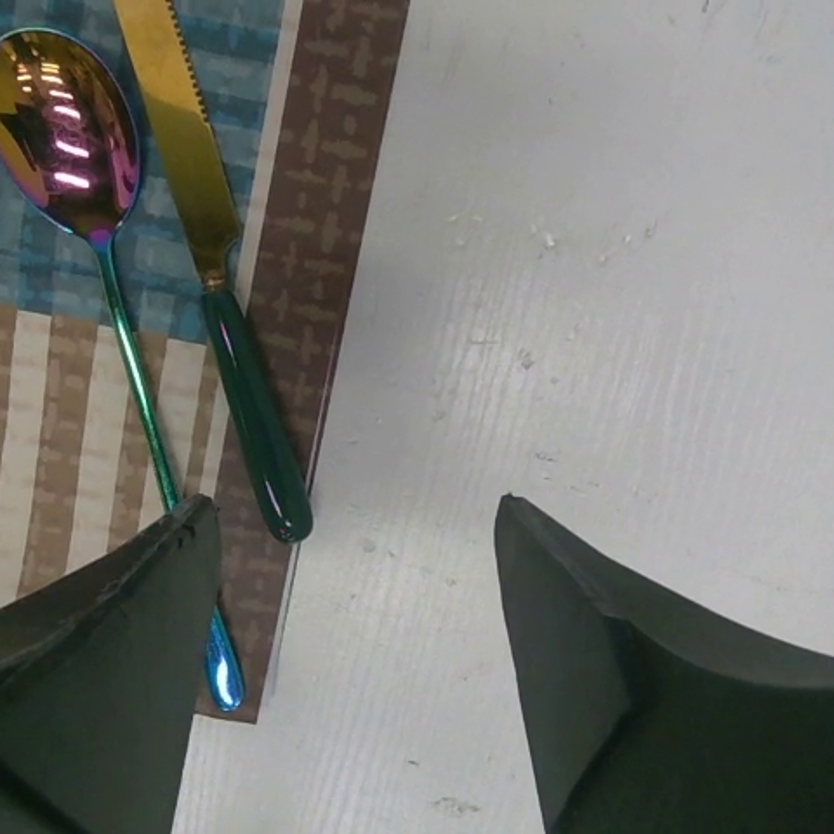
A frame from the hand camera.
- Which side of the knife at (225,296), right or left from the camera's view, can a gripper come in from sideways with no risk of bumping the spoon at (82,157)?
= right
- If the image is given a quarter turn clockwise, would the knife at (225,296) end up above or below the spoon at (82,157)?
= below
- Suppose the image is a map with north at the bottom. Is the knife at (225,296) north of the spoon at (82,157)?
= yes
